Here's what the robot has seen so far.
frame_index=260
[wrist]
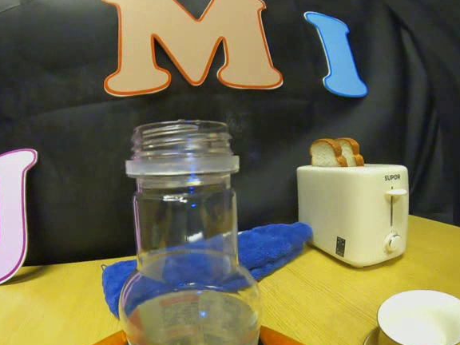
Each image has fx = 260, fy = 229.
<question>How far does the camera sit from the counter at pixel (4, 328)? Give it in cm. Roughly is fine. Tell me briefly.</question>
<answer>Maybe 16 cm.</answer>
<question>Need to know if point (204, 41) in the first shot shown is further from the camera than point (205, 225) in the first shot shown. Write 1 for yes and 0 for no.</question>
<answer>1</answer>
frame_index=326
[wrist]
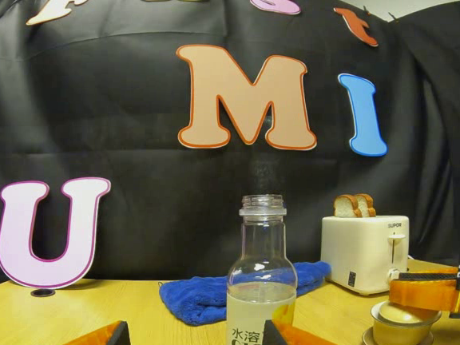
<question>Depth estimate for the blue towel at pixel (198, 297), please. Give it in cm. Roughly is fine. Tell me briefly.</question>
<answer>Somewhere near 34 cm.</answer>
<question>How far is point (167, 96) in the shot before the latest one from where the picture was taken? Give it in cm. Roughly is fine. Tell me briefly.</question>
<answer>Roughly 46 cm.</answer>
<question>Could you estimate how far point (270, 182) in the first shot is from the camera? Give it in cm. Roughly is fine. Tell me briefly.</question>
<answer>Somewhere near 55 cm.</answer>
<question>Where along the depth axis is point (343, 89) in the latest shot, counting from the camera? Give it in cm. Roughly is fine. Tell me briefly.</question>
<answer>Maybe 73 cm.</answer>
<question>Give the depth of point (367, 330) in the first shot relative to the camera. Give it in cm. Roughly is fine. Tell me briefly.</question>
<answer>Around 18 cm.</answer>
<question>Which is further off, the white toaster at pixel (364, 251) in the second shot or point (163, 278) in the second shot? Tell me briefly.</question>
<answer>Point (163, 278) in the second shot.</answer>
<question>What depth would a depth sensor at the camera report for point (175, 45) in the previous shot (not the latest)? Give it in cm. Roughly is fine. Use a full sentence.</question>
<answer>The camera is 44 cm from point (175, 45) in the previous shot (not the latest).</answer>
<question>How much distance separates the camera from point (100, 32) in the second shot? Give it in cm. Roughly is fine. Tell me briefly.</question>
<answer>57 cm from the camera.</answer>
